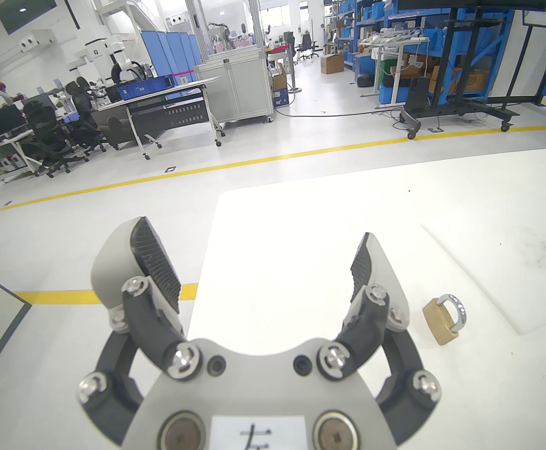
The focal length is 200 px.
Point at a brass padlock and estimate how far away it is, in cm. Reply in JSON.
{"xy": [442, 327], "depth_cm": 21.7}
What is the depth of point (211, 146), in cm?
272.2
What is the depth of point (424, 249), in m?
0.309
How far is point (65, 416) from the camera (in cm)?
81.9
